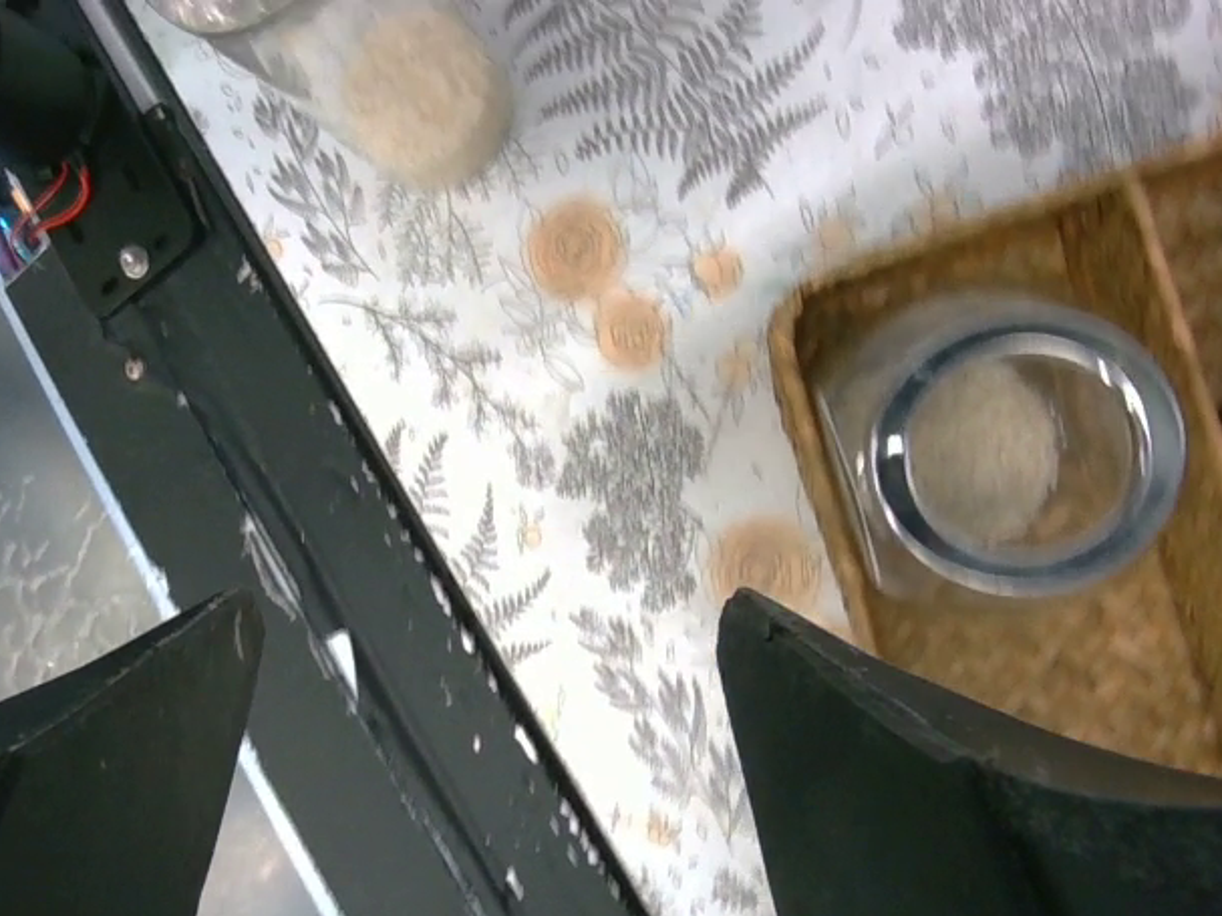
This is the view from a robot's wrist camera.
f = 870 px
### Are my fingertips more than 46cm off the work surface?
no

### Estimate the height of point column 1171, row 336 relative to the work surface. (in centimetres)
6.0cm

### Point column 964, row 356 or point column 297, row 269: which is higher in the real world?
point column 964, row 356

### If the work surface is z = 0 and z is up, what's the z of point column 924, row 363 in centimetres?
10.6cm

